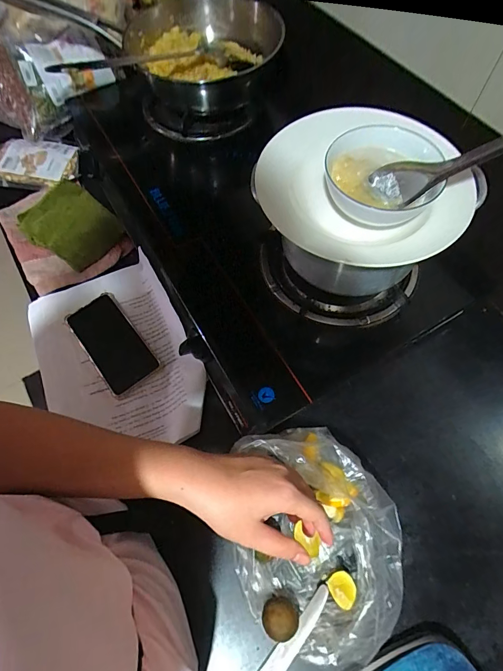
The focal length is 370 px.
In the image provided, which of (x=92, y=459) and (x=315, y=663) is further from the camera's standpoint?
(x=315, y=663)

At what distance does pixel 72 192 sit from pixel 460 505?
2.477 feet

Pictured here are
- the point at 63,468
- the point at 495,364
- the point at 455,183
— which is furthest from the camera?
the point at 495,364

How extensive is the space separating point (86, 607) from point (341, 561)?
0.305m

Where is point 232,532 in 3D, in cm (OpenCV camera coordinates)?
(-1.6, 16.3, 30.4)

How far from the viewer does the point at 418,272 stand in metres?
0.474

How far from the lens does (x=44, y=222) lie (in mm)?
622

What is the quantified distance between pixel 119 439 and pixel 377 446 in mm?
327

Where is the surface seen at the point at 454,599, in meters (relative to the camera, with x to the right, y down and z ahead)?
(0.223, 0.289, 0.403)

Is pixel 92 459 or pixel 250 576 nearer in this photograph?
pixel 92 459

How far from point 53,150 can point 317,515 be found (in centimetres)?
76.1

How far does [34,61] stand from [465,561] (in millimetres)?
992

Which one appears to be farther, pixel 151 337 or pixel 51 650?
pixel 151 337

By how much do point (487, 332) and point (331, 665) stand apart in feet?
1.522

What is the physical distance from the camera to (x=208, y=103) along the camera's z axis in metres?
0.571

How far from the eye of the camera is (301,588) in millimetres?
403

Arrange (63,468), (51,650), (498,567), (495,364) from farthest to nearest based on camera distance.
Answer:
1. (495,364)
2. (498,567)
3. (63,468)
4. (51,650)

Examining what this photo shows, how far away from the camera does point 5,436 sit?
0.299 metres

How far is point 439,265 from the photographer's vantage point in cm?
47.9

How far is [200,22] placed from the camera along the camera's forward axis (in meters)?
0.612

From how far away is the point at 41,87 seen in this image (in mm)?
662

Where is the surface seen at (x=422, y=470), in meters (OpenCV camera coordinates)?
(0.215, 0.170, 0.463)

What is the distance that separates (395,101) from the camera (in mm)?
550
